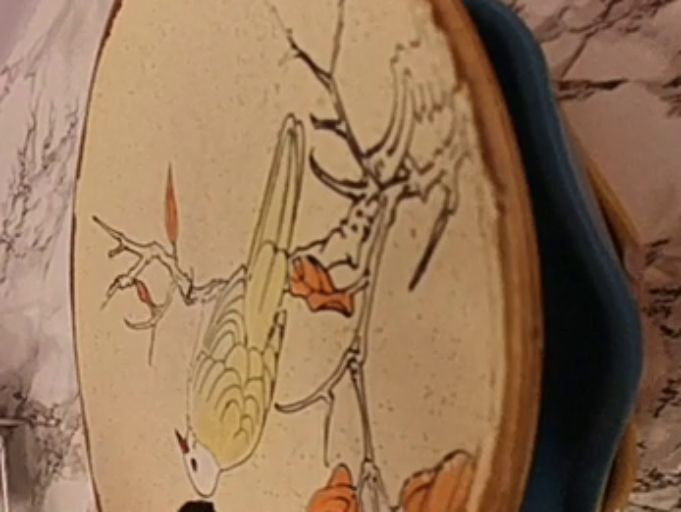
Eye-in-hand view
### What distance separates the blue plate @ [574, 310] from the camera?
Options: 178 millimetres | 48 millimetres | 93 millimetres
93 millimetres

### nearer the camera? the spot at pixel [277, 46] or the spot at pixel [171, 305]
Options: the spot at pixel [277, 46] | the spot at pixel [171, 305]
the spot at pixel [277, 46]

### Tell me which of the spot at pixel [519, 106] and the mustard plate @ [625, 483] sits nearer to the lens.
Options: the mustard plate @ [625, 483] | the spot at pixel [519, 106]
the spot at pixel [519, 106]

